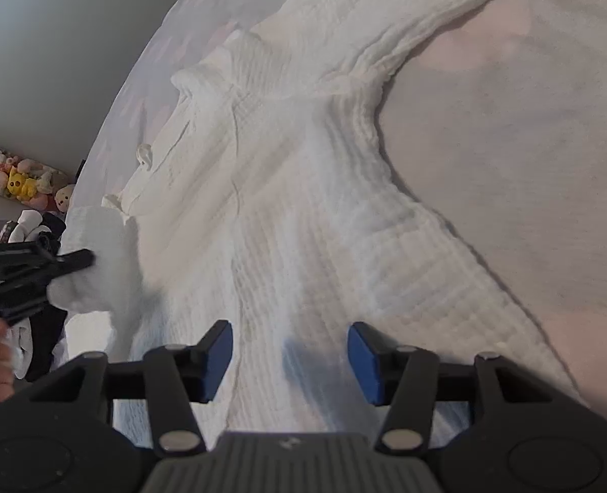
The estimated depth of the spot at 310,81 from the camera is 0.230 metres.
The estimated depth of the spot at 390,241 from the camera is 0.147 metres.
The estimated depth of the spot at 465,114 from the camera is 0.152 metres.
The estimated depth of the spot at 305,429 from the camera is 0.165 metres.
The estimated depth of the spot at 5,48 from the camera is 1.375 metres.
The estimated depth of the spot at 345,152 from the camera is 0.174 metres.
